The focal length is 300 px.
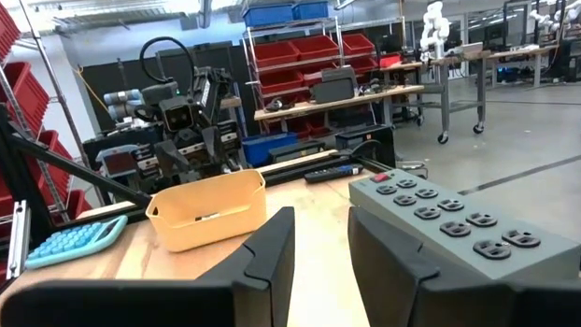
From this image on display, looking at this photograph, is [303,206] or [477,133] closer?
[303,206]

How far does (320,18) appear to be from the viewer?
3172 mm

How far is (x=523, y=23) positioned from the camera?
455.0 centimetres

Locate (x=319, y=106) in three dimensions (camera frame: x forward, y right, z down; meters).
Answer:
(2.938, 0.286, -0.557)

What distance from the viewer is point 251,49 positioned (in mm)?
3191

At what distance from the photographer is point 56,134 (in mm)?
1561

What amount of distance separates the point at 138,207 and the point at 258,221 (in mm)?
348

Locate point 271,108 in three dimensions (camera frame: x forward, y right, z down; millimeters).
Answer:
(3160, -199, -569)

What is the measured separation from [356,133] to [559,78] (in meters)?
4.475

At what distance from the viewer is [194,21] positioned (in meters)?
4.590

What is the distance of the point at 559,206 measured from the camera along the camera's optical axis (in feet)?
5.839

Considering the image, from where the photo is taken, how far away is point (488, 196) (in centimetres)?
206.3

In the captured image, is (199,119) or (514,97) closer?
(199,119)

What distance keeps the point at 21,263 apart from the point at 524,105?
5.383m

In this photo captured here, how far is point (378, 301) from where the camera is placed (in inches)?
3.02

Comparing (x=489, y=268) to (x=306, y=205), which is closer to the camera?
(x=489, y=268)

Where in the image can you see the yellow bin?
(206, 215)

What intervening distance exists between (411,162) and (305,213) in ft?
8.773
